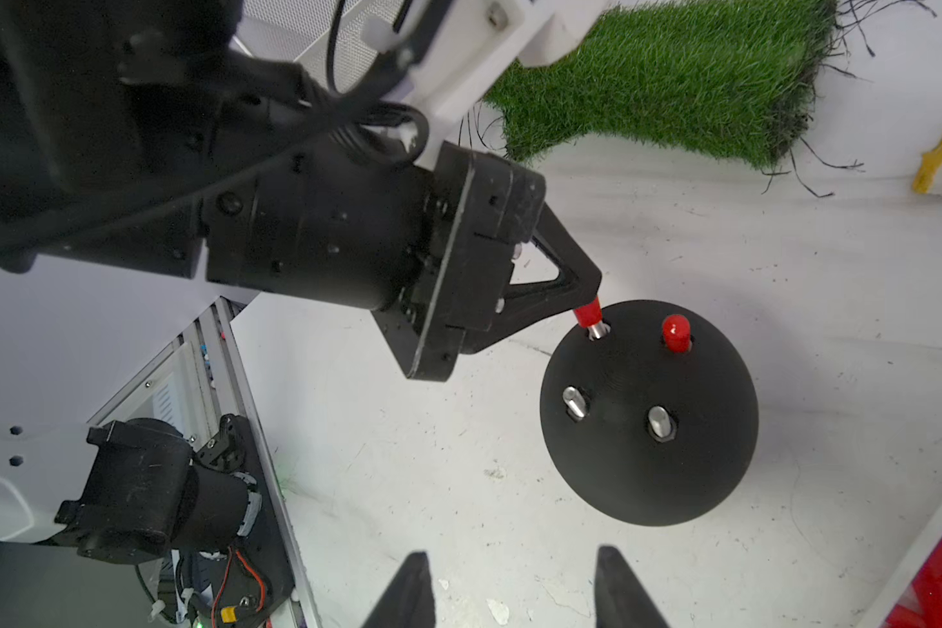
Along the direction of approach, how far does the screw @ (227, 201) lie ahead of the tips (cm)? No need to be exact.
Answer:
5 centimetres.
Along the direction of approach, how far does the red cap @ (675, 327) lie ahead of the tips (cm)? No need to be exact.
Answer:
12 centimetres.
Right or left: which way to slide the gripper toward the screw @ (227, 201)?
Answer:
Left.
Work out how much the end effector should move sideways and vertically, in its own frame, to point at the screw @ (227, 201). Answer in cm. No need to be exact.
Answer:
Left: 7 centimetres, up: 6 centimetres.
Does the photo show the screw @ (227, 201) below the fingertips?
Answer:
No.
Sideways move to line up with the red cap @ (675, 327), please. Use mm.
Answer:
Right: 76 millimetres.
